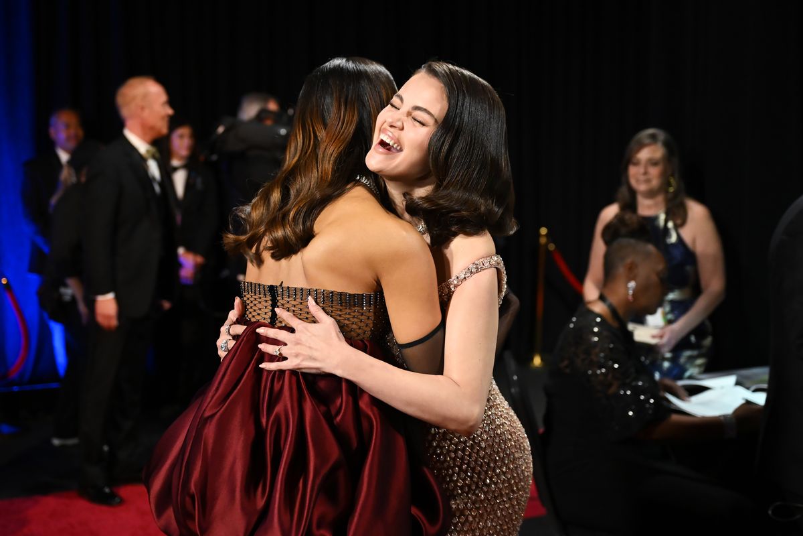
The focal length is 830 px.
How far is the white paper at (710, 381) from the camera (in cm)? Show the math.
Opposite edges: (678, 385), (736, 379)
Real size: about 20.6 cm
Size in the image = sqrt((736 - 678)^2 + (385 - 379)^2) = 58 px
Distance from the camera = focal length * real size / size in the image = 830 * 20.6 / 58 = 294.8 cm
